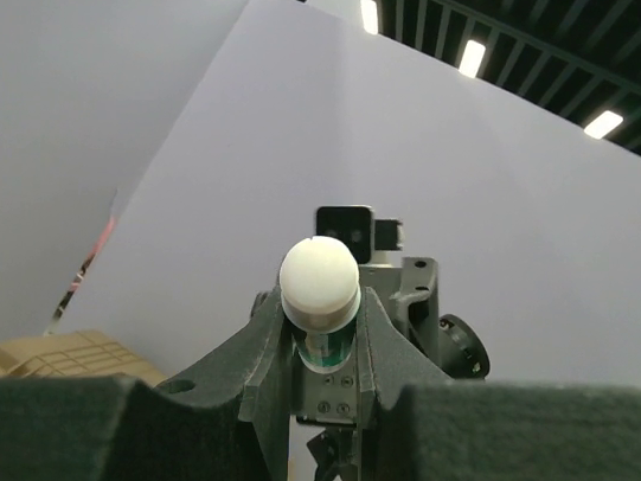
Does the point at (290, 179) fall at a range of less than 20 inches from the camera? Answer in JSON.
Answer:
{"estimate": false}
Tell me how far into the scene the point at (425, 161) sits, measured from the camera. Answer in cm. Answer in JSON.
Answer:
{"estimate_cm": 80.8}
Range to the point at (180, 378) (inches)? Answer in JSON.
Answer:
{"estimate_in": 3.1}
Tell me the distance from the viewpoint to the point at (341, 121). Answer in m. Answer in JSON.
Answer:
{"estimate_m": 0.847}
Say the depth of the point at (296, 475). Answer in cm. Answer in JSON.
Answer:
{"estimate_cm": 79.6}
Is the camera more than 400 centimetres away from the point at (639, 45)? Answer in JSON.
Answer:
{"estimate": false}
